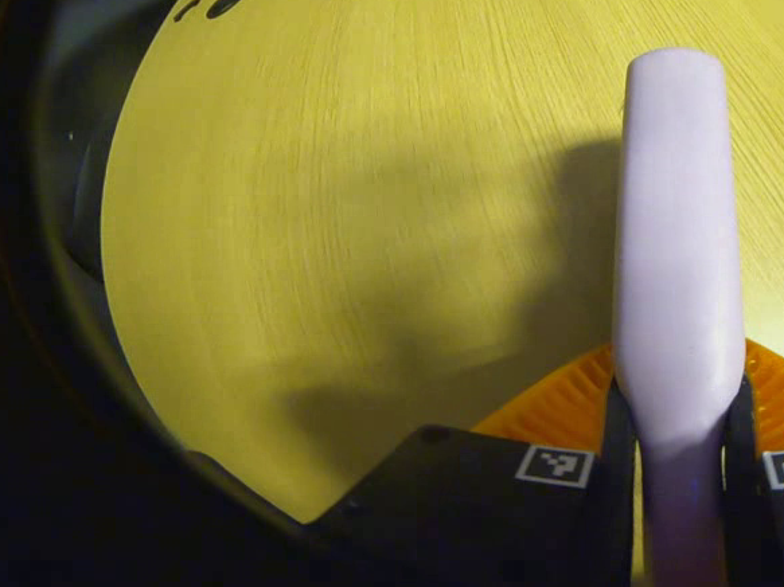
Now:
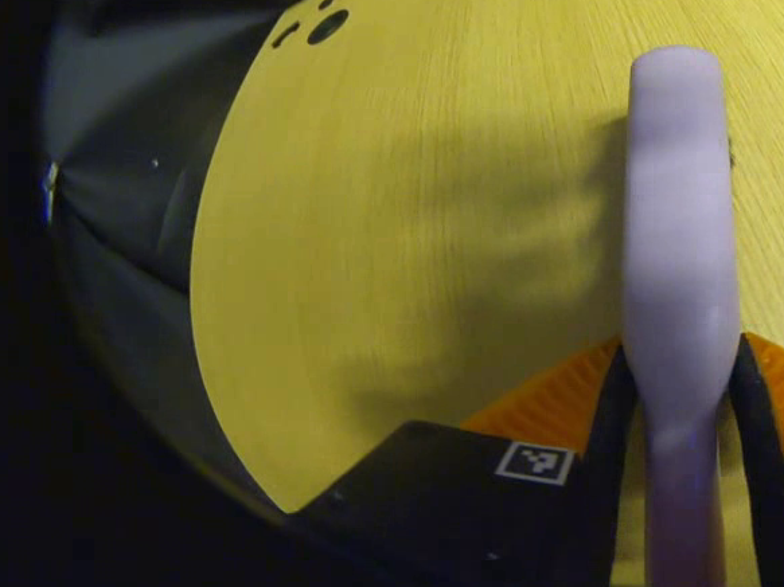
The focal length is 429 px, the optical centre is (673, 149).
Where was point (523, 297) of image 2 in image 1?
[397, 242]
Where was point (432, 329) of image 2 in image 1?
[320, 277]
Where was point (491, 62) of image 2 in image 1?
[374, 42]
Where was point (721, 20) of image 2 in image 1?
[573, 13]
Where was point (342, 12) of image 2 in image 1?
out of view
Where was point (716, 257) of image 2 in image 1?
moved
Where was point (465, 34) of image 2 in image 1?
[353, 16]
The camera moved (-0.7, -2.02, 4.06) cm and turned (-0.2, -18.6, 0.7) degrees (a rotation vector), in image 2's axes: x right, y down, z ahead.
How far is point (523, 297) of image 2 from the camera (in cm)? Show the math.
Same point in image 1: (397, 242)
Lens distortion: too large to triangulate
Depth by eye ≈ 16.6 cm
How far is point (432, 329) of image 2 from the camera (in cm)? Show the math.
Same point in image 1: (320, 277)
Lens distortion: too large to triangulate
Depth by eye ≈ 15.8 cm
